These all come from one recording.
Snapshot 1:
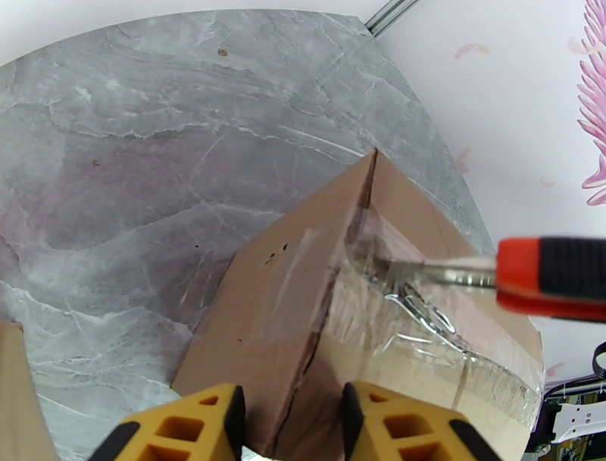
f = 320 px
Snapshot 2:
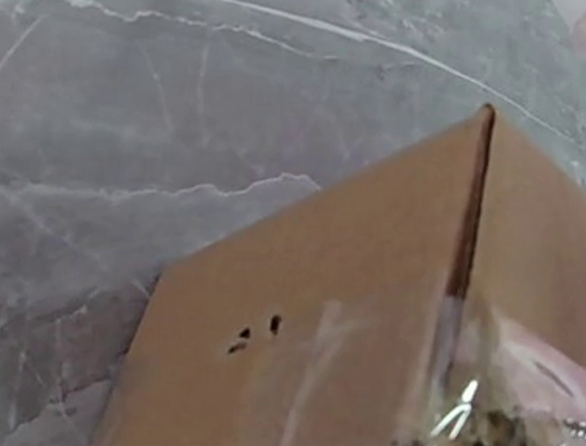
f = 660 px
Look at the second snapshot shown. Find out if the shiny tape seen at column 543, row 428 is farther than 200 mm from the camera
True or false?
false
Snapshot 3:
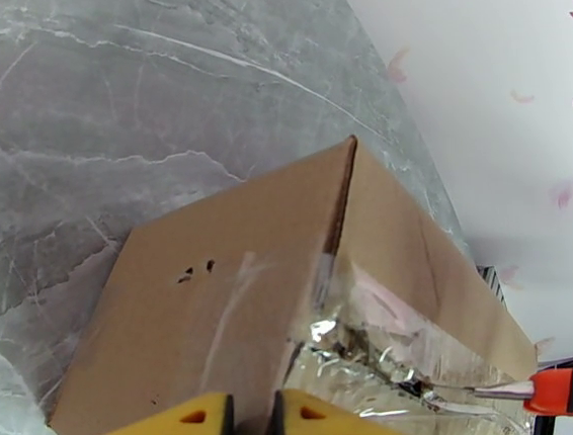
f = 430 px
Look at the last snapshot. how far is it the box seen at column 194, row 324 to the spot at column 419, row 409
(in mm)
About 78 mm, straight-line.
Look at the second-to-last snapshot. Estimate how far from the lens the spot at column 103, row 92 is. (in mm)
About 259 mm from the camera.
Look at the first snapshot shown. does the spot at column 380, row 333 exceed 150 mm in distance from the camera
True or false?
false
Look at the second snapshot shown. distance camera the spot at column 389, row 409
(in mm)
Approximately 102 mm.
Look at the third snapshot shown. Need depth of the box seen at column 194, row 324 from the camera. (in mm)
It's about 135 mm away.
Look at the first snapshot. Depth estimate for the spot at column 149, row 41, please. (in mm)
About 269 mm.
